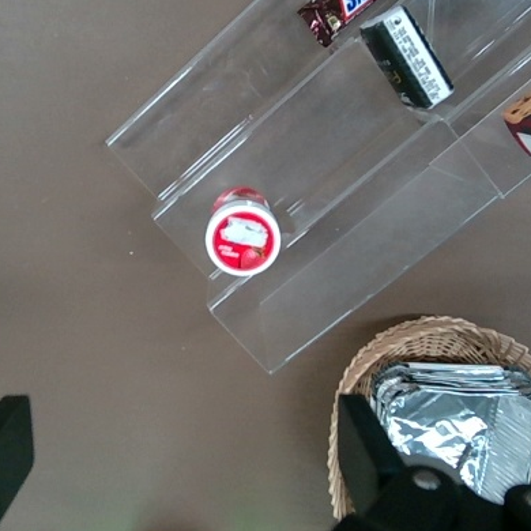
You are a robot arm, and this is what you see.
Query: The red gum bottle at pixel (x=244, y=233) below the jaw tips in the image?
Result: No.
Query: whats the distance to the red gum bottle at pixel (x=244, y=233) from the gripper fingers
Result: About 23.1 centimetres.
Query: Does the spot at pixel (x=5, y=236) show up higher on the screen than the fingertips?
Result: Yes.
